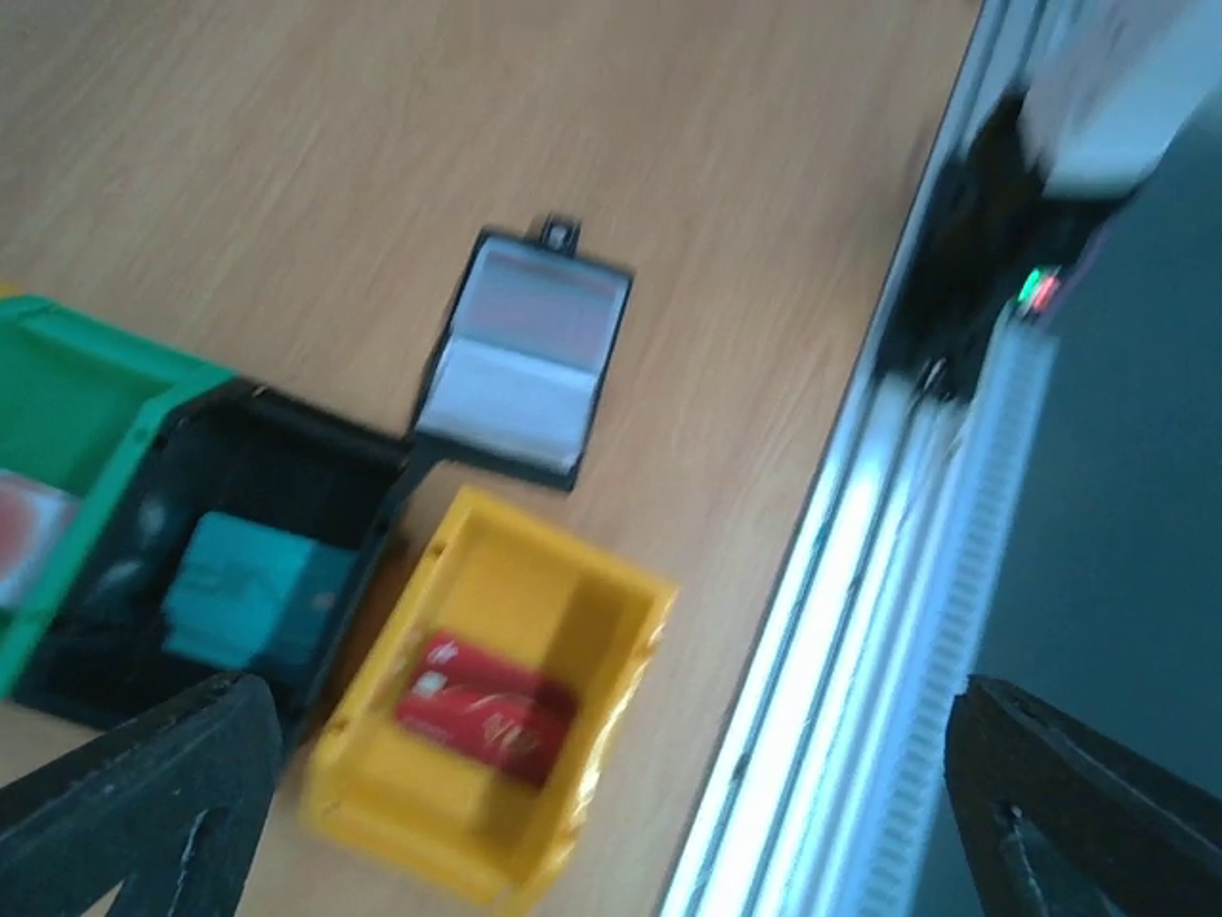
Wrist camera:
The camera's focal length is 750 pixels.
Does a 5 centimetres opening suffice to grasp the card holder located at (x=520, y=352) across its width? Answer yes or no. no
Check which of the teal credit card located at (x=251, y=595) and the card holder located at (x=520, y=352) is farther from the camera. the card holder
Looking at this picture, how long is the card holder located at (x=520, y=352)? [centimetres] 16.8 centimetres
